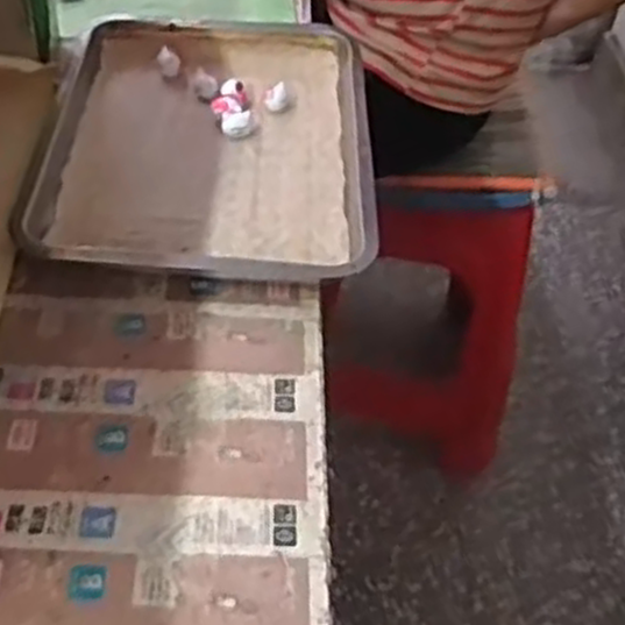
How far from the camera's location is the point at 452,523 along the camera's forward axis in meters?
1.320

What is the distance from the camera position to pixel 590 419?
1.439 meters

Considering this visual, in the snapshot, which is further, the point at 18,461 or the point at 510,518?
the point at 510,518

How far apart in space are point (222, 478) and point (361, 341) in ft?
3.733

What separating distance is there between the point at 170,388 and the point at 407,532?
816 millimetres

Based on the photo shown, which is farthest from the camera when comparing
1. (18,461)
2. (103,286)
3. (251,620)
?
(103,286)

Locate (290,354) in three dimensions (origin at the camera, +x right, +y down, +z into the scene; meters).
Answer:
(-0.016, 0.028, 0.599)

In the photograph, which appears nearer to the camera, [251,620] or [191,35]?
[251,620]

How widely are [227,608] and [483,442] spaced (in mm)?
921

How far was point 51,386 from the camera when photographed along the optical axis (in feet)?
1.852

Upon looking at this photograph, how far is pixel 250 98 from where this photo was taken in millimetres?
802

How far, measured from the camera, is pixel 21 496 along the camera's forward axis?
1.660ft

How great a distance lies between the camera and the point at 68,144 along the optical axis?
0.724 metres

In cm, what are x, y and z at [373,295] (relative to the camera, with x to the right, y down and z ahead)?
(10.8, -3.2, 164.2)

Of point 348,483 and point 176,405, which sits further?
point 348,483

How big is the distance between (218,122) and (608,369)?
38.28 inches

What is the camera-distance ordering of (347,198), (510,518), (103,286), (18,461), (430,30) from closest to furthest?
(18,461) → (103,286) → (347,198) → (430,30) → (510,518)

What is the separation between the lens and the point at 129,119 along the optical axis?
765 millimetres

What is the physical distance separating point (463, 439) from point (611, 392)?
299 millimetres

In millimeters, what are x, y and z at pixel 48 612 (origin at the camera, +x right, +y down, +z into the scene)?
(-138, 157, 460)

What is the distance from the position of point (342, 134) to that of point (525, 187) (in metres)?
0.373

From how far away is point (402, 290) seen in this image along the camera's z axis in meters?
1.646

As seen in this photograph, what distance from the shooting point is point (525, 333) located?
1.588m
